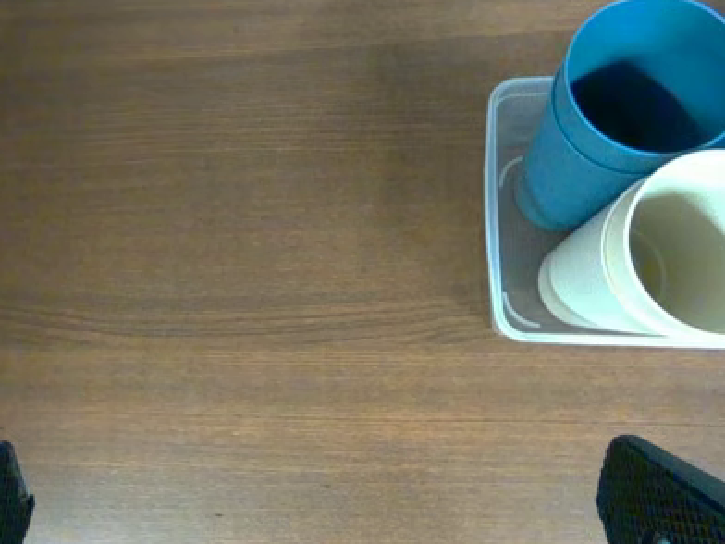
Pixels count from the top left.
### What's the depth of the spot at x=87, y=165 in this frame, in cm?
Approximately 55.1 cm.

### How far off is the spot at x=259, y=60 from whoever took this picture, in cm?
55.9 cm, roughly.

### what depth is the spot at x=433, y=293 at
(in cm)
The spot at x=433, y=293 sits about 50.3 cm away.

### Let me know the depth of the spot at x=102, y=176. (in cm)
Its depth is about 54.7 cm.

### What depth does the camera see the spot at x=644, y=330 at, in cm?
Looks like 33.6 cm.

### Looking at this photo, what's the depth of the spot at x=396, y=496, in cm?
Looks like 47.4 cm.

